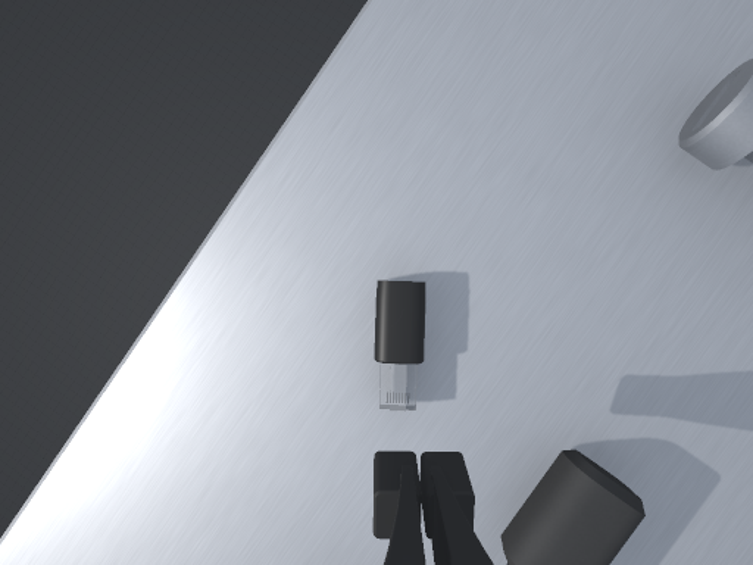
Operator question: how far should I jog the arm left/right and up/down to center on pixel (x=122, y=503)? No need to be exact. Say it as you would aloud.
Left ten centimetres, down four centimetres.

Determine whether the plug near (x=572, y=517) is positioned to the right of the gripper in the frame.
Yes.

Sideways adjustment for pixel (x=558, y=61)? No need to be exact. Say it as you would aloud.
Right five centimetres.

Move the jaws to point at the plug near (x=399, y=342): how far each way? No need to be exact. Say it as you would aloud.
Left zero centimetres, up two centimetres.

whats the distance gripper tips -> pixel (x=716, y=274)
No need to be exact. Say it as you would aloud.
Twelve centimetres.

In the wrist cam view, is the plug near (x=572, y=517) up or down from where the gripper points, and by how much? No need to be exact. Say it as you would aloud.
Down three centimetres.

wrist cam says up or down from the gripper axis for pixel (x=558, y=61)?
Up.

